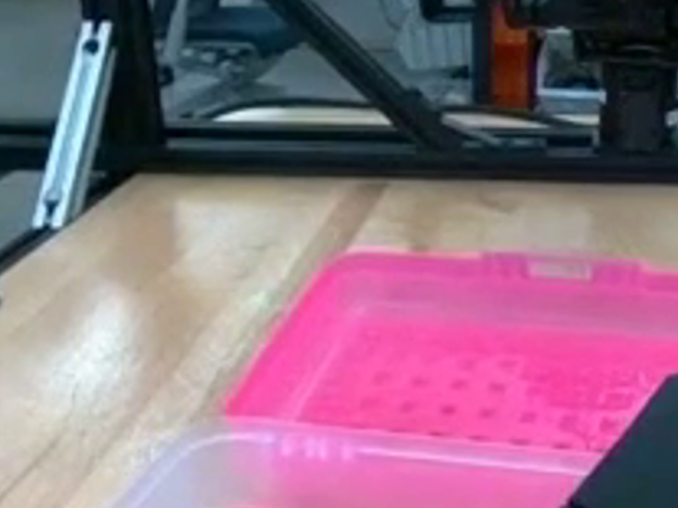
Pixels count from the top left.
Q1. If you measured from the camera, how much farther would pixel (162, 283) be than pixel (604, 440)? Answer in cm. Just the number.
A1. 19

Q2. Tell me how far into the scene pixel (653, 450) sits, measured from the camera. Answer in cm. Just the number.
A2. 8

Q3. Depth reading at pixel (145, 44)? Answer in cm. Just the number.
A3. 78

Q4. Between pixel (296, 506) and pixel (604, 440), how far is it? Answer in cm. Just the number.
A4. 12

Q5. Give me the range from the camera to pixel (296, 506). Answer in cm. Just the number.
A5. 40

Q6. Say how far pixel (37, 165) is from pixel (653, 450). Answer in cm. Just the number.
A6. 77

